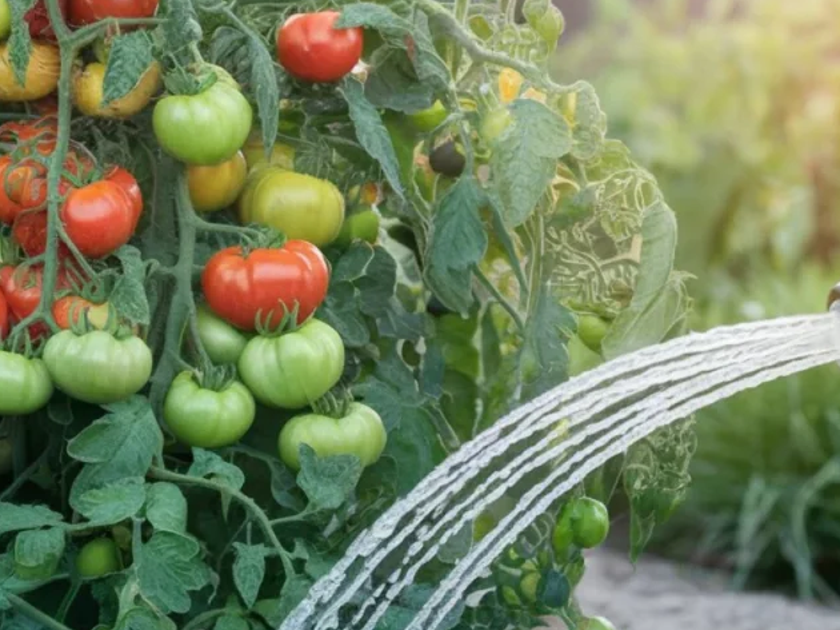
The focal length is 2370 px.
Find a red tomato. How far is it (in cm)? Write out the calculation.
Pixel: (267, 283)
Endpoints: (204, 292), (331, 274)
Span in the image = sqrt((331 - 204)^2 + (292 - 274)^2) = 128 px
Physical span ≈ 7.7 cm
Distance = focal length * physical span / span in the image = 2370 * 7.7 / 128 = 142.6 cm
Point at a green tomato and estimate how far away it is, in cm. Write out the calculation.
Pixel: (98, 365)
Endpoints: (43, 359), (151, 371)
Span in the image = sqrt((151 - 43)^2 + (371 - 359)^2) = 109 px
Physical span ≈ 6.3 cm
Distance = focal length * physical span / span in the image = 2370 * 6.3 / 109 = 137.0 cm
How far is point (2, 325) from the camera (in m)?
1.405
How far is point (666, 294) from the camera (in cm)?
153.7
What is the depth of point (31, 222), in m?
1.428
